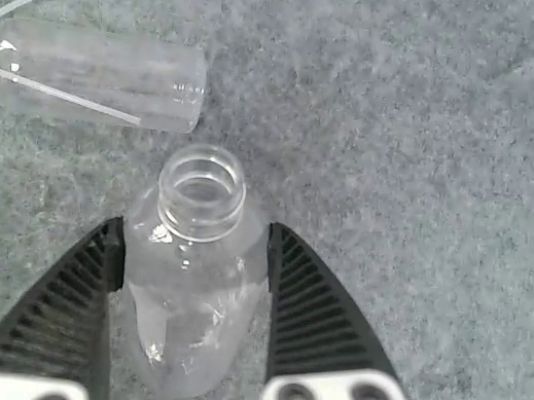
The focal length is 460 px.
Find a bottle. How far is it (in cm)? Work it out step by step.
Pixel: (38, 68)
Opposite edges: (32, 114), (43, 22)
Apparent size = √((43 − 32)² + (114 − 22)²) = 93 px
True size ≈ 4.5 cm
Depth = focal length × true size ÷ apparent size = 460 × 4.5 ÷ 93 = 22.3 cm
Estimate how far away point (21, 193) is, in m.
0.222
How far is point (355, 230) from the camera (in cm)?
28.1
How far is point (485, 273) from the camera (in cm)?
31.2
